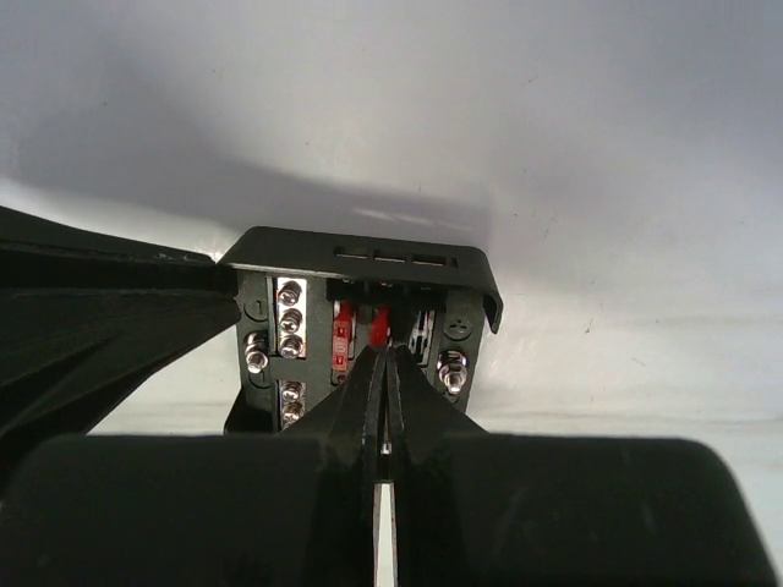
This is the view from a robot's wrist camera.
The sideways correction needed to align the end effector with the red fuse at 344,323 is 1.0 cm left.
